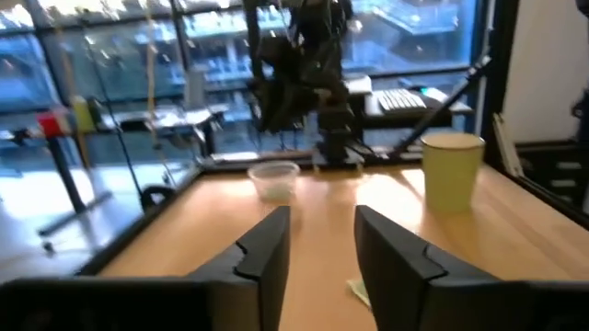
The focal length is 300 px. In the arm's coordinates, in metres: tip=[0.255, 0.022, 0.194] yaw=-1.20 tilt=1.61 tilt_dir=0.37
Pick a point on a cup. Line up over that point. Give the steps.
Cup: at (453, 148)
Spot straight below the gripper: below the picture
Gap right in the picture: about 0.226 m
Gap up in the picture: about 0.354 m
Picture right, in the arm's axes = (cos(yaw), sin(yaw)) = (cos(-1.20), sin(-1.20)) = (0.362, -0.932)
Picture up, in the arm's axes = (-sin(yaw), cos(yaw)) = (0.932, 0.362)
Move = gap right * picture right + gap up * picture up = 0.226 * (0.362, -0.932) + 0.354 * (0.932, 0.362) = (0.412, -0.082) m
Target = tip + move = (0.255, 0.022) + (0.412, -0.082) = (0.667, -0.060) m
Length of the move = sqrt(0.412^2 + (-0.082)^2) = 0.420 m
Already lined up (within 0.02 m)? 0.420 >= 0.02, so no
